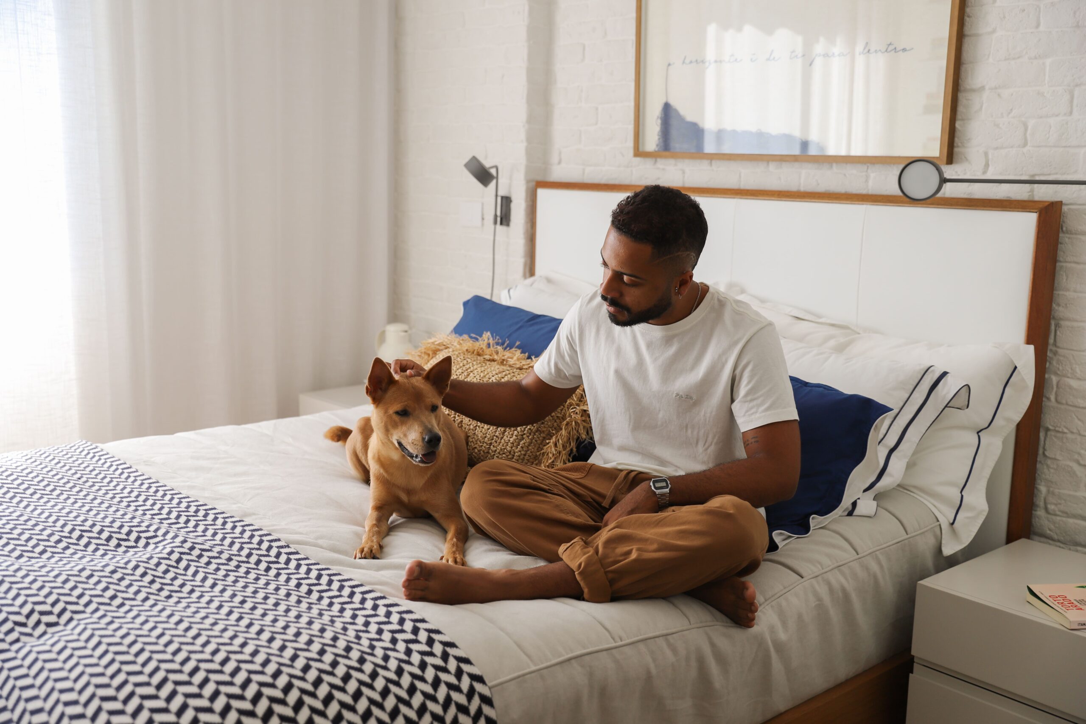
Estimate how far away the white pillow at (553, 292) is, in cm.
289.5
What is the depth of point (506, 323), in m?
2.59
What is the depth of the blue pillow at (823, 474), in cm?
188.3
